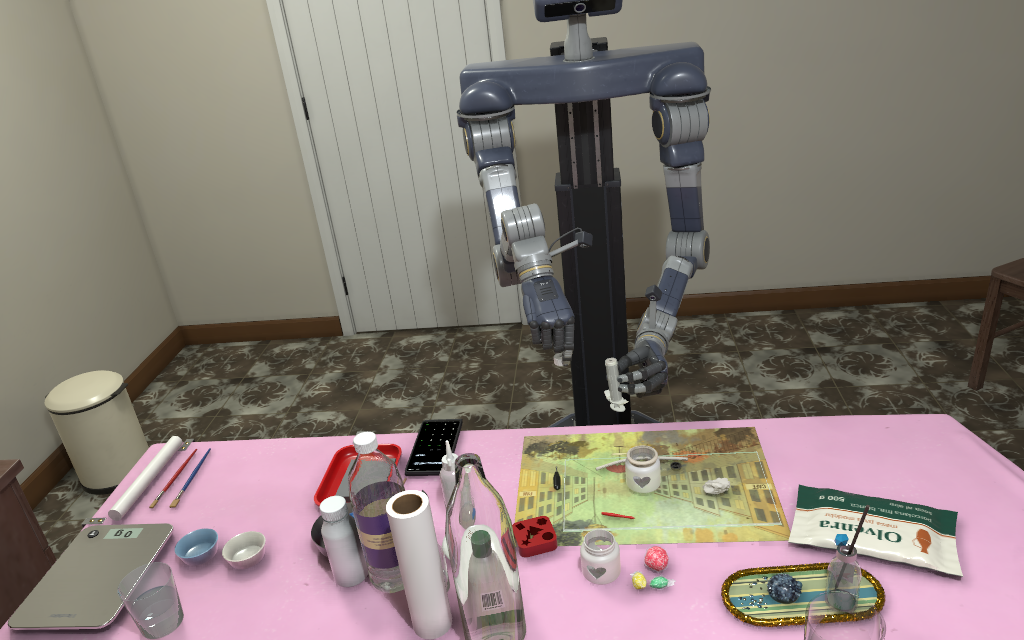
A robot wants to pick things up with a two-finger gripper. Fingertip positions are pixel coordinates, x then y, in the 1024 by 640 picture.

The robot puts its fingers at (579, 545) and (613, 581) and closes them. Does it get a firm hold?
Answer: Yes

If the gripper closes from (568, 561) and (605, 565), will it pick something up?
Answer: No

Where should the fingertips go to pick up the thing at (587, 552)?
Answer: [[571, 568], [632, 557]]

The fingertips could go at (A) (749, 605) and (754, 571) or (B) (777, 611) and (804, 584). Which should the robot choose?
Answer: B

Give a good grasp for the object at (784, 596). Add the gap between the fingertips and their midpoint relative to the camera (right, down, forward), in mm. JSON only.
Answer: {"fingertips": [[759, 588], [809, 598]], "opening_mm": 66, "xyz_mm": [372, 373, 1062]}

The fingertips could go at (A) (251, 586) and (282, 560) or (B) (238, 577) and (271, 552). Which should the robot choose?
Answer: B

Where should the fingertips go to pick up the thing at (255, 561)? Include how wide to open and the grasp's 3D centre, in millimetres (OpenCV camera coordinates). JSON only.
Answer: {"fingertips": [[227, 580], [278, 551]], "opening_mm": 87, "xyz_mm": [-408, 388, 1228]}

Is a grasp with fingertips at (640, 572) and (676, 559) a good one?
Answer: Yes

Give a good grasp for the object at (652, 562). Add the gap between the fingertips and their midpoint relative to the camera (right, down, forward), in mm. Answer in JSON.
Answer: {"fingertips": [[636, 563], [675, 564]], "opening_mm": 57, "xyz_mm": [211, 358, 1140]}

